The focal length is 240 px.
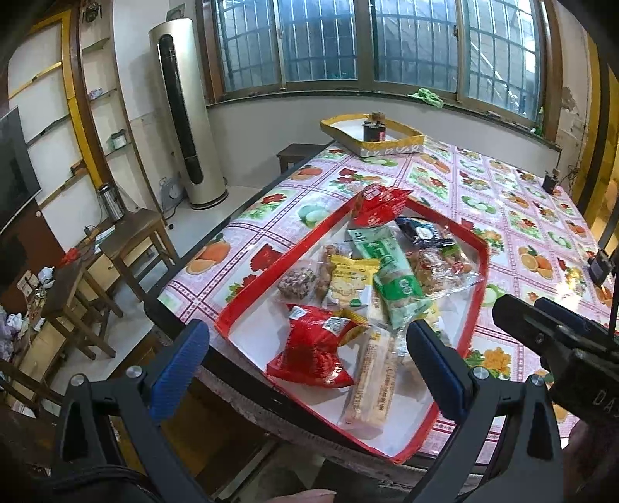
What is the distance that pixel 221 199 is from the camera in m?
1.99

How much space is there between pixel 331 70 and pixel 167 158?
157.9 cm

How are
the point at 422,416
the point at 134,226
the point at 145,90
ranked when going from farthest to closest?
the point at 145,90 > the point at 134,226 > the point at 422,416

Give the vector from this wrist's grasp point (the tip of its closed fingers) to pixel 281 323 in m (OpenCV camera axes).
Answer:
(-0.024, 0.031, 0.092)

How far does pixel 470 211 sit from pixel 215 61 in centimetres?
216.0

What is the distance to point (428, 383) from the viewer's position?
7.6 cm

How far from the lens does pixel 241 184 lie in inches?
83.60

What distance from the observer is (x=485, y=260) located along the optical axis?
0.800ft

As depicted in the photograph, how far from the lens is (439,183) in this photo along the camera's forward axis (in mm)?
432

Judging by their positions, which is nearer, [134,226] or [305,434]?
[305,434]

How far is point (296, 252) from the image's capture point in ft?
0.86

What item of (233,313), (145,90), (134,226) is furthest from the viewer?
(145,90)

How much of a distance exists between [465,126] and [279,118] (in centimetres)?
126.8

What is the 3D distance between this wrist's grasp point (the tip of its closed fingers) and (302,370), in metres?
0.07

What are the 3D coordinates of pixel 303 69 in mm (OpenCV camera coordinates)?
(-30, -1398, 1390)

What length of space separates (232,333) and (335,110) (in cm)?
153.8

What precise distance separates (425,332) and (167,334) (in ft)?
0.92

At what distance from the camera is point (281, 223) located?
12.31 inches

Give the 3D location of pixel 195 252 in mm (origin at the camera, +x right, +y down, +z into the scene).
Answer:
(-162, -4, 319)

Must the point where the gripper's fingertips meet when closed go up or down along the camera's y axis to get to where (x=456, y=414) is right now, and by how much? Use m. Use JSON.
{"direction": "down", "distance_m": 0.017}

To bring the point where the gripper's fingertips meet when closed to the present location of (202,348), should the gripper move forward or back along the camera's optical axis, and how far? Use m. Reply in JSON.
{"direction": "back", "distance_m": 0.037}

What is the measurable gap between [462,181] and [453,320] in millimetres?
413

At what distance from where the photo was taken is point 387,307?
209mm

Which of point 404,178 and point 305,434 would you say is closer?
point 305,434

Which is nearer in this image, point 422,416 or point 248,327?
point 422,416

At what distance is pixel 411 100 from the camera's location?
1089 mm

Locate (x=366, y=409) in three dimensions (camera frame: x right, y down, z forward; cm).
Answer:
(4.4, 11.5, 14.6)
